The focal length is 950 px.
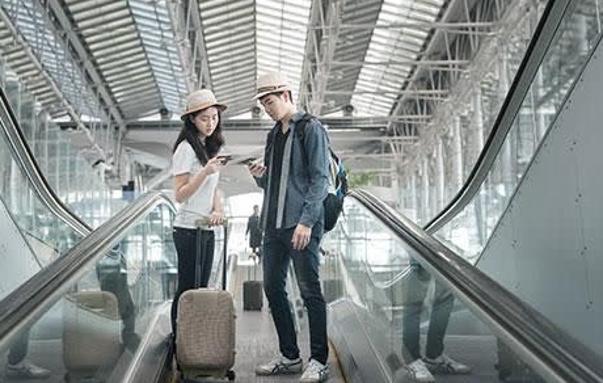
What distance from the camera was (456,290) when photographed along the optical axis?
306 cm

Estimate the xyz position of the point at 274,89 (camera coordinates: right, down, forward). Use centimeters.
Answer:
(-14, -54, 509)

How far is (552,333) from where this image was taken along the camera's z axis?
220 centimetres

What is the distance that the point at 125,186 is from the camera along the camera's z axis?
2724cm

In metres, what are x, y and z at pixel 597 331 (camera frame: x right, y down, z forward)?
(1.42, 0.67, 4.64)

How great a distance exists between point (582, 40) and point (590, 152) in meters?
0.62

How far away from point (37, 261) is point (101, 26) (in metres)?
14.5

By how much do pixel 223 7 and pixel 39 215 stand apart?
47.8 feet

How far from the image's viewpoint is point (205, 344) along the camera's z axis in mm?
5222

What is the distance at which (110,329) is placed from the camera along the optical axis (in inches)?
163

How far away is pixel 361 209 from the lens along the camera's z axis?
6.87 m

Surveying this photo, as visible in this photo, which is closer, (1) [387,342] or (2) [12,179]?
(1) [387,342]

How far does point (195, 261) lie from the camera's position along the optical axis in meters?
5.49

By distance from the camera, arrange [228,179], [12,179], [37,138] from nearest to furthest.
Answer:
[12,179] < [37,138] < [228,179]

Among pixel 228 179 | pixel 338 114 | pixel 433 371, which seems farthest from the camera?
pixel 228 179

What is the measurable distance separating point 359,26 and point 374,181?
825 inches

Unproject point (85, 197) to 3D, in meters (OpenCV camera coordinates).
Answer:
(-2.94, 0.08, 12.86)

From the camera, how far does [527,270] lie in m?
5.83

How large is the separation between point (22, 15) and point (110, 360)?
1638cm

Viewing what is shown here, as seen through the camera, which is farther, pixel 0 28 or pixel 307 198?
pixel 0 28

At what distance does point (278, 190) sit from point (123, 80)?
22.7 metres

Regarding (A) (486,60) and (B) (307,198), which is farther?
(A) (486,60)

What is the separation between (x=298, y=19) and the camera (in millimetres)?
22477
